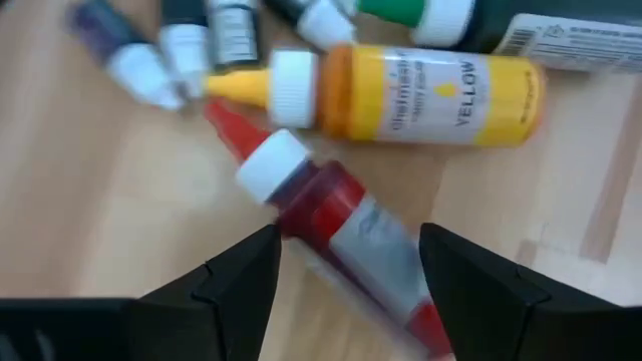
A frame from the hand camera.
Q1. To decrease the distance from the yellow bottle at 388,94, which vertical direction in the image should the gripper take?
A. down
B. up
A1. B

Q2. In the image, to move the red bottle at 331,215 to the yellow bottle at 388,94, is the direction down or up?
A. down
B. up
A2. B

Q3. What direction should the gripper shift laterally to get closer to the yellow bottle at 388,94?
A. right
B. left
A3. A

